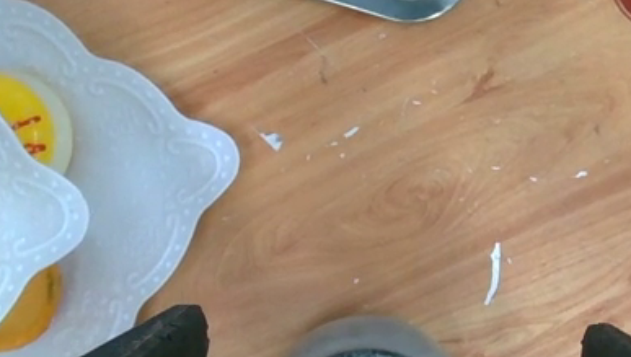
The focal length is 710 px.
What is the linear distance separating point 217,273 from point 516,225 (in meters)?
0.160

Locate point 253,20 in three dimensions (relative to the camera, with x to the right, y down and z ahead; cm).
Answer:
(-3.1, -8.3, 38.9)

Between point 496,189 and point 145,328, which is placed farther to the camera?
point 496,189

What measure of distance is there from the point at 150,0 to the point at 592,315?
28.9 cm

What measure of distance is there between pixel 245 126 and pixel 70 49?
0.093 m

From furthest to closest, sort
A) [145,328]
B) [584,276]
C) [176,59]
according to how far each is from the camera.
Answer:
[176,59] > [584,276] > [145,328]

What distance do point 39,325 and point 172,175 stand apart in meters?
0.096

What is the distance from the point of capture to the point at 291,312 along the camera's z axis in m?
0.372

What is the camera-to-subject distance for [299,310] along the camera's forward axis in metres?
0.372

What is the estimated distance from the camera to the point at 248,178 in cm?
38.1

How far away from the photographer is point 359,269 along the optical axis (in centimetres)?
37.1

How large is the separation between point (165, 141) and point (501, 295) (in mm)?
192

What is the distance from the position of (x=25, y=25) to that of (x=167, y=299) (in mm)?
154

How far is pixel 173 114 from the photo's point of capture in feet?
1.201

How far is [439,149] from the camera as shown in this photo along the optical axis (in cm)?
37.5

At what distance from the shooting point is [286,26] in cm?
38.7

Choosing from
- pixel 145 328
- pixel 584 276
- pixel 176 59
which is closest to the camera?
pixel 145 328

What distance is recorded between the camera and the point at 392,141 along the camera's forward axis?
377 millimetres

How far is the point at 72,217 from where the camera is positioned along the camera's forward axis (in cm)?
24.2

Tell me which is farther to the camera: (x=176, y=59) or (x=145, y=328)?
(x=176, y=59)

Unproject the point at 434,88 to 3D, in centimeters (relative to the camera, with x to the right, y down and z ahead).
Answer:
(6.4, -4.7, 37.8)

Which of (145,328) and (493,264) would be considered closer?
(145,328)

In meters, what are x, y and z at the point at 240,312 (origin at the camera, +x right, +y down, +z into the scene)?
(-0.039, 0.071, 0.374)
